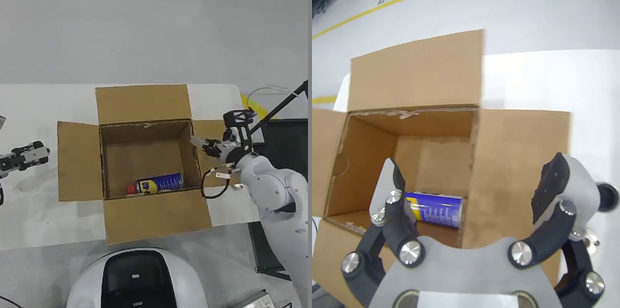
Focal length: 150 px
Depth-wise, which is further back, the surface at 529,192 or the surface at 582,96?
The surface at 582,96.
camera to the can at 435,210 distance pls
30.7 centimetres.
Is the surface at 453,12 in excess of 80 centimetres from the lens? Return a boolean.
True
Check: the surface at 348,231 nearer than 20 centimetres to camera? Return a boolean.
False
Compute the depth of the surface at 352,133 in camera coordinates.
33.4 centimetres.
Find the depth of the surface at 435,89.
24.8 centimetres.
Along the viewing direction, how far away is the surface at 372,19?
198.1 centimetres.
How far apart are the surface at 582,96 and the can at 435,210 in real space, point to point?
42.0 centimetres.
